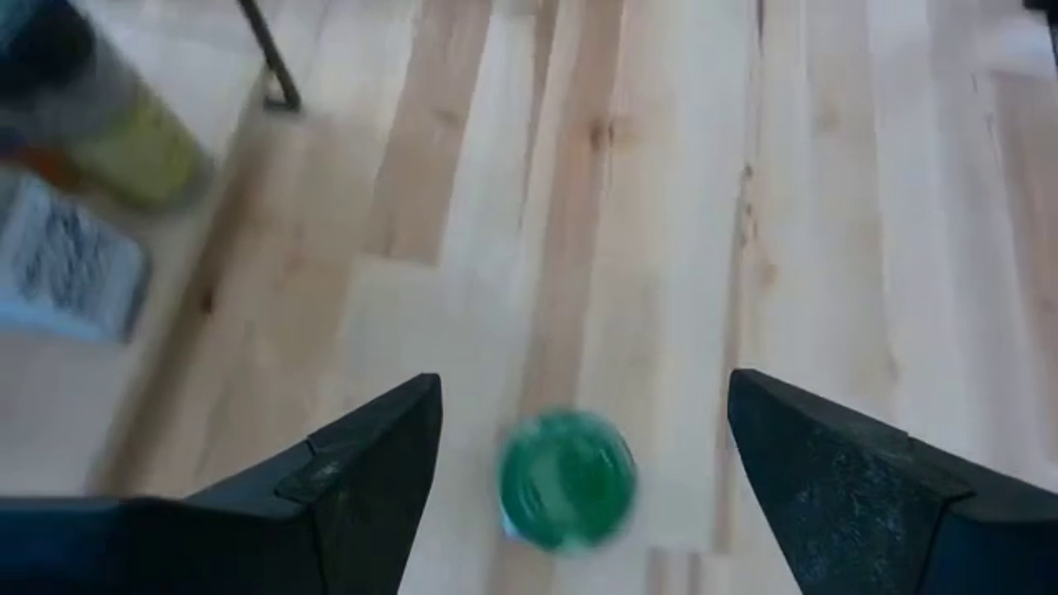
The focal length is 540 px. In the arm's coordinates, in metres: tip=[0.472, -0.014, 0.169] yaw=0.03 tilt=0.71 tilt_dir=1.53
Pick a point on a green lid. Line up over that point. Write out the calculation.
Green lid: at (566, 481)
Where the gripper would land: (552, 433)
Gap right in the image ~ 0.004 m
Gap up in the image ~ -0.015 m
Image right, in the arm's axes = (cos(yaw), sin(yaw)) = (cos(0.03), sin(0.03)) = (1.000, 0.030)
Image up, in the arm's axes = (-sin(yaw), cos(yaw)) = (-0.030, 1.000)
Move = gap right * image right + gap up * image up = 0.004 * (1.000, 0.030) + (-0.015) * (-0.030, 1.000) = (0.004, -0.015) m
New position = tip + move = (0.472, -0.014) + (0.004, -0.015) = (0.476, -0.029) m
Length of the move = sqrt(0.004**2 + (-0.015)**2) = 0.016 m
Lined up already (within 0.02 m)? 0.016 < 0.02, so yes
